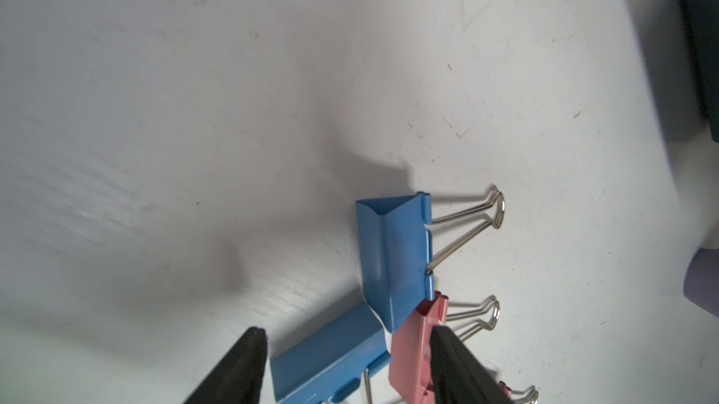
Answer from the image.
Q: lateral offset of the blue binder clip at (318, 371) from the end effector's fingertips. Report lengths in cm.
Answer: The arm's lateral step to align the jaws with the blue binder clip at (318, 371) is 1.3 centimetres left.
Tell me whether the blue binder clip at (318, 371) is above or below the gripper axis in the wrist view, and how far. Report lengths in cm.
Answer: Looking through the wrist camera, the vertical separation between the gripper's forward line and the blue binder clip at (318, 371) is 3.0 centimetres down.
